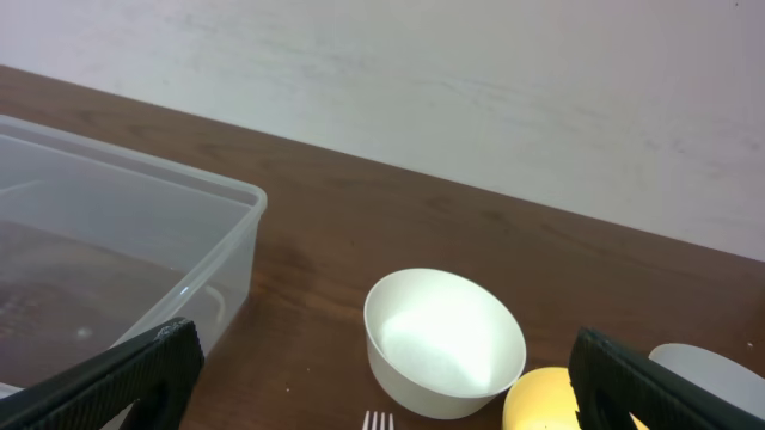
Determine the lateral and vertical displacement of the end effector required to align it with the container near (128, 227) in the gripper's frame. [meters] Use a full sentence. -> The in-plane displacement from the gripper axis to the container near (128, 227) amounts to 0.216 meters left and 0.077 meters down.
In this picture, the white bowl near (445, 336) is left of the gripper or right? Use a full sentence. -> Relative to my fingers, the white bowl near (445, 336) is on my right.
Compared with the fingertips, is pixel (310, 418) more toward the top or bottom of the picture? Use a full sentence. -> Pixel (310, 418) is nearer the bottom of the picture than the fingertips.
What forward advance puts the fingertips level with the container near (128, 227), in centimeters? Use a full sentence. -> The axial distance from the jaws to the container near (128, 227) is 22.2 centimeters.
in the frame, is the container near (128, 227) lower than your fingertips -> No.
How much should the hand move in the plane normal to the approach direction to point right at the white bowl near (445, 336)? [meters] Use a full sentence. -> To center the white bowl near (445, 336) on the tool axis, the gripper moves 0.056 meters right and 0.163 meters down.
